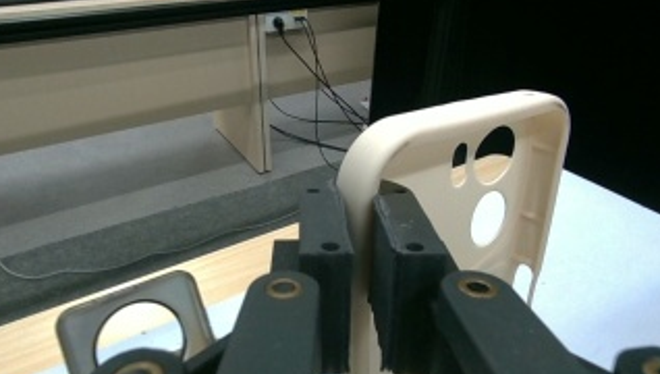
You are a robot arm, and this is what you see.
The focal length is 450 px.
Quick one: depth of pixel (542, 63)? Report lengths in feet. Round it.
=> Roughly 4 feet.
Tell me: pixel (434, 94) or pixel (127, 142), which is nearer the camera?
=> Pixel (434, 94).
What depth does the camera see pixel (214, 235) at? Report lengths in feet. Round it.
=> Roughly 5 feet.
From pixel (175, 244), how far is pixel (115, 55)? Report lengths in feet. Round it.
=> Roughly 2 feet.
Any idea how far pixel (542, 63) is from pixel (15, 239)? Report lengths in feet. Round it.
=> Roughly 6 feet.
